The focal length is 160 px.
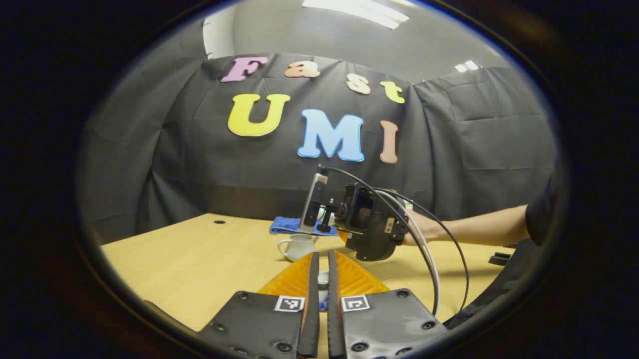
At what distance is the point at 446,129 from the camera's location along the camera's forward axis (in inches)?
31.12

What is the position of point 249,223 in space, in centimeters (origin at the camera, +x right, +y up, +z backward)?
(-33.9, -21.6, -69.5)

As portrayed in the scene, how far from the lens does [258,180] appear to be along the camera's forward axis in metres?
0.788

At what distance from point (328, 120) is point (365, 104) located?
32.9 centimetres

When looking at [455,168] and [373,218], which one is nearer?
[373,218]

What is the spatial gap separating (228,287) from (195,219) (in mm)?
597

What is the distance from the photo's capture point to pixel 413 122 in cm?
97.3

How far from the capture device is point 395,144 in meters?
0.951

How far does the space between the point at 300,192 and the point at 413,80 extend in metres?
1.610

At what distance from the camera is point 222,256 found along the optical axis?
0.337m

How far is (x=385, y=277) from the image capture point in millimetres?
295

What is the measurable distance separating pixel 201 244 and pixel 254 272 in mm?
241

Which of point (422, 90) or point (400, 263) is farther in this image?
point (422, 90)

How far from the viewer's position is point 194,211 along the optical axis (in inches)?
28.36

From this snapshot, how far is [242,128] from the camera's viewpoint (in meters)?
0.779

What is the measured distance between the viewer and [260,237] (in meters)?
0.533

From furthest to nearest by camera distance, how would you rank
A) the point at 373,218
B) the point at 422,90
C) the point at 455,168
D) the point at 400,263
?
the point at 422,90 → the point at 455,168 → the point at 400,263 → the point at 373,218

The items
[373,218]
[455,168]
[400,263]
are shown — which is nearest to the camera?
[373,218]

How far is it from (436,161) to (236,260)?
121.5 centimetres

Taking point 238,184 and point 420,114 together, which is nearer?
point 238,184

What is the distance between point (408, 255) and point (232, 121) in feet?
3.622

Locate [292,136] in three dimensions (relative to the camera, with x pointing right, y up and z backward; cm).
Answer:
(-15.3, 29.5, -83.0)

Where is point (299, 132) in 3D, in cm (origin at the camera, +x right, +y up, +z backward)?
(-11.4, 32.7, -83.9)
